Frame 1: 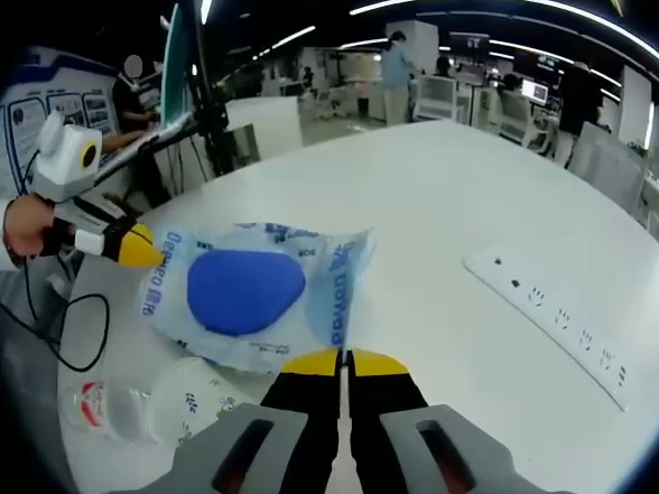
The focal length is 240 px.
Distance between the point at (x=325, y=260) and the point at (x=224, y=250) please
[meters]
approximately 0.095 meters

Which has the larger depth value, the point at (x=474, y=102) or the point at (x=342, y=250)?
the point at (x=474, y=102)

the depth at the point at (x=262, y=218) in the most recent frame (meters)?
approximately 0.321 meters

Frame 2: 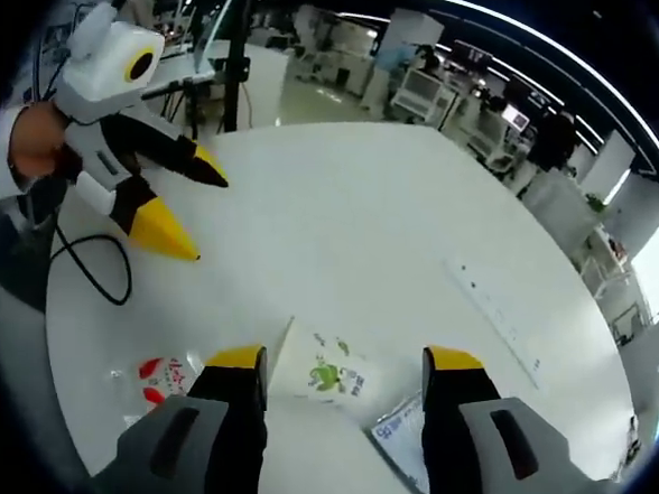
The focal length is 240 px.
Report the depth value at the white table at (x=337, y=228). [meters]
approximately 0.330 meters

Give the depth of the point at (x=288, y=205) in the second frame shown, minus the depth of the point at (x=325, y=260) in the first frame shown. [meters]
0.154 meters

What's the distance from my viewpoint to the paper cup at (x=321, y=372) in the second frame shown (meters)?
approximately 0.153 meters

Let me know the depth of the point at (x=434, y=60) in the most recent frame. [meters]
approximately 2.096 meters

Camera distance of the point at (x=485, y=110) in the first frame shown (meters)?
approximately 2.478 meters

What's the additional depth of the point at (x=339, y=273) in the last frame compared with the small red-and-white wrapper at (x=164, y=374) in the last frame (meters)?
approximately 0.160 meters

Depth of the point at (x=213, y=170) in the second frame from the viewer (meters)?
approximately 0.190 meters

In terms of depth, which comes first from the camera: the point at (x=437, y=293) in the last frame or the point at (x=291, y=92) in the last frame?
the point at (x=437, y=293) in the last frame

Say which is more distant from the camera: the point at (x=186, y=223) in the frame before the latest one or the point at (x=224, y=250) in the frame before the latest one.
the point at (x=186, y=223) in the frame before the latest one

